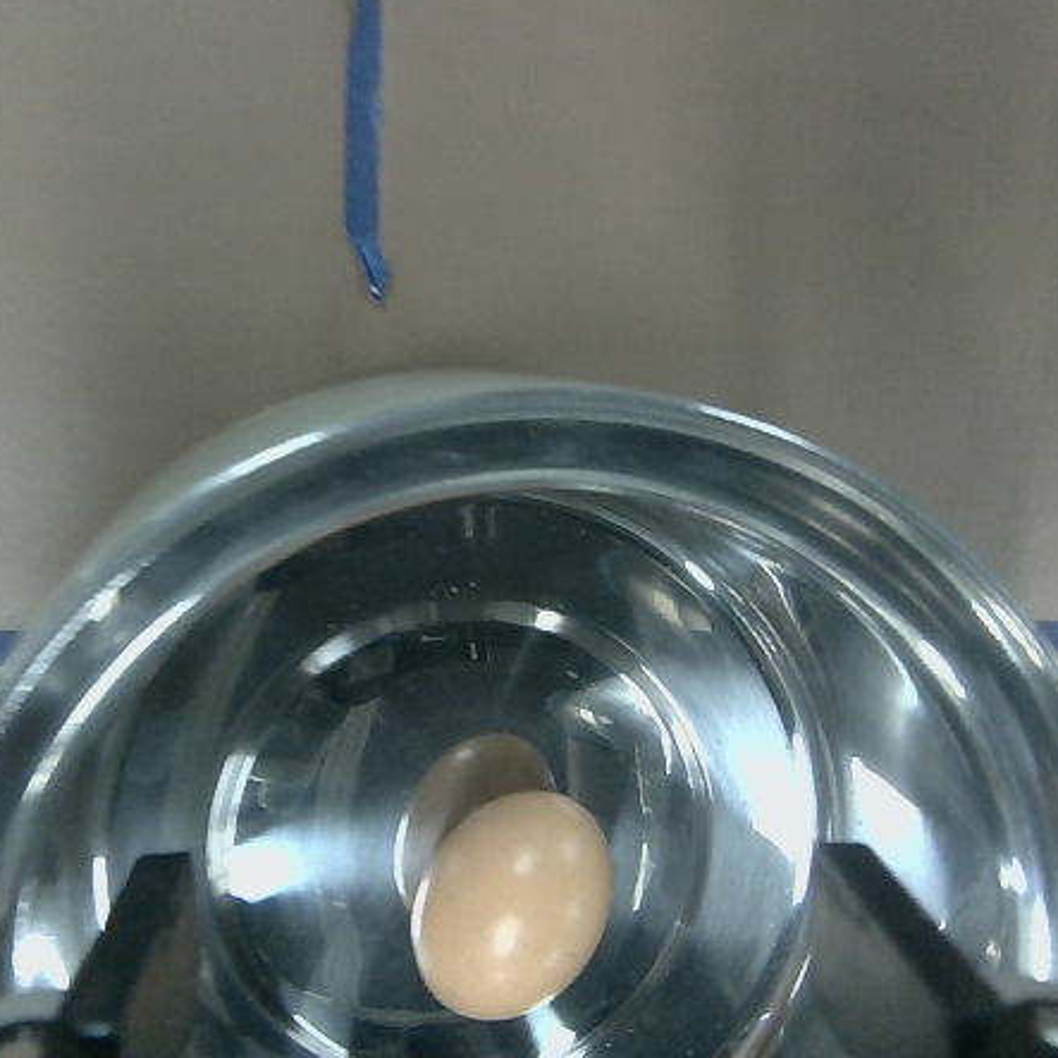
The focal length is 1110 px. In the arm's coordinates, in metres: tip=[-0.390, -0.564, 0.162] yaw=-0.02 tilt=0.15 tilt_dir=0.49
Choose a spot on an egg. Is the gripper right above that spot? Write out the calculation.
Egg: at (512, 903)
Where the gripper would land: (399, 695)
Error right in the image ≈ 0.023 m
Error up in the image ≈ -0.045 m
Image right, in the arm's axes = (cos(yaw), sin(yaw)) = (cos(-0.02), sin(-0.02)) = (1.000, -0.020)
Image up, in the arm's axes = (-sin(yaw), cos(yaw)) = (0.020, 1.000)
Move = error right × image right + error up × image up = 0.023 × (1.000, -0.020) + (-0.045) × (0.020, 1.000) = (0.022, -0.045) m
New position = tip + move = (-0.390, -0.564) + (0.022, -0.045) = (-0.368, -0.609) m
Length of the move = √(0.022² + (-0.045)²) = 0.050 m
Lined up (within 0.02 m)? 0.050 ≥ 0.02, so no
